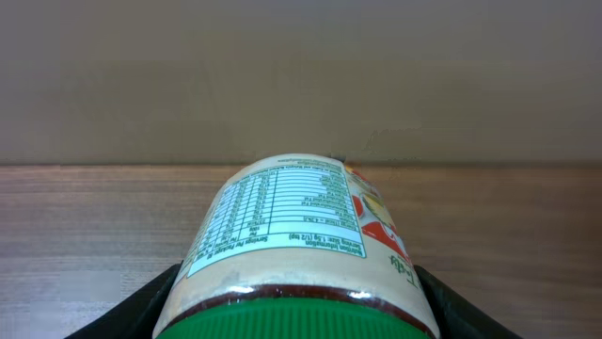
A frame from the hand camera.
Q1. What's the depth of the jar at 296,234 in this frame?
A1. 6.9 centimetres

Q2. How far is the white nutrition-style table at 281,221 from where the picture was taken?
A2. 7.3 centimetres

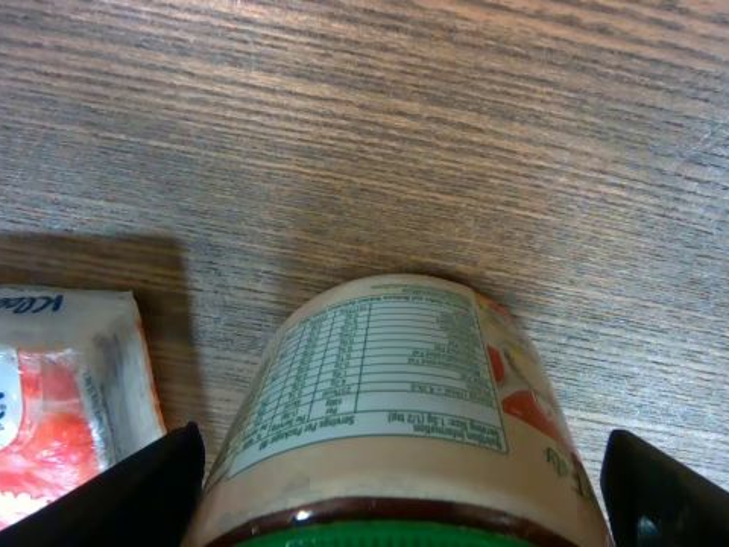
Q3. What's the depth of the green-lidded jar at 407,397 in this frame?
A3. 6.8 centimetres

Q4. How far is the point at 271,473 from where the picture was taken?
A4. 6.2 centimetres

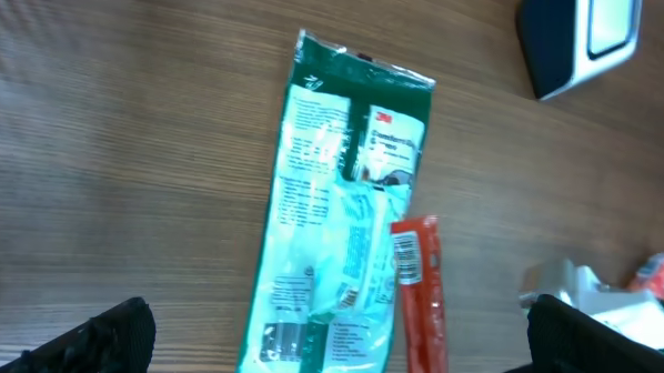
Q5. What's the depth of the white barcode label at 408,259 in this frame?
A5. 23.1 centimetres

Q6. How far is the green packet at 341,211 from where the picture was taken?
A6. 28.0 centimetres

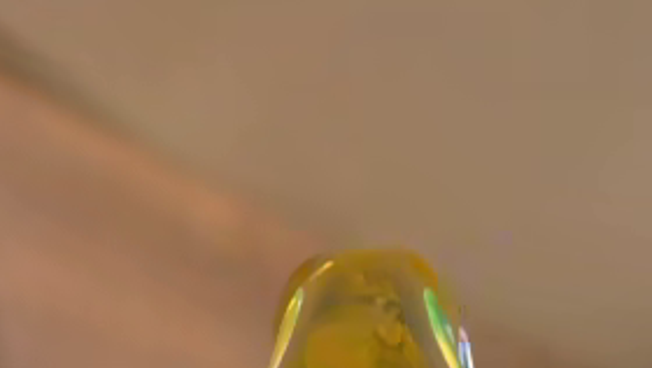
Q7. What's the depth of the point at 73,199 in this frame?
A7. 65.5 centimetres

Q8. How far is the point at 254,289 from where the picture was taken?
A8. 70.2 centimetres

